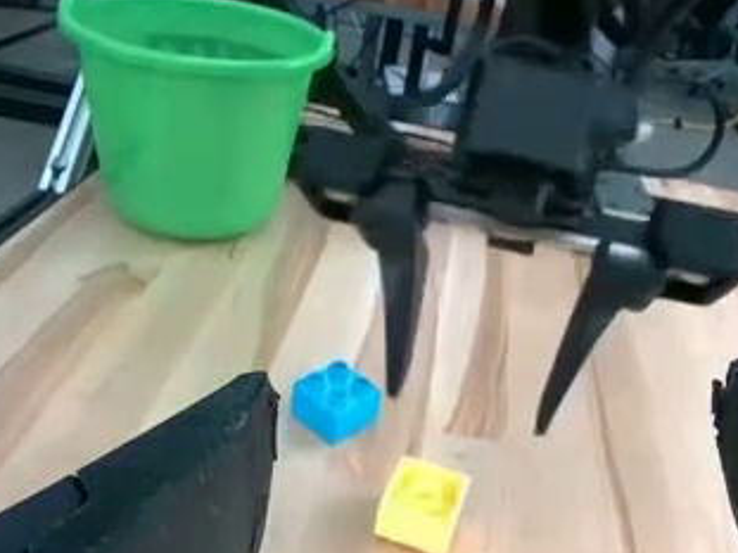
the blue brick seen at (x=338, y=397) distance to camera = 15 inches.
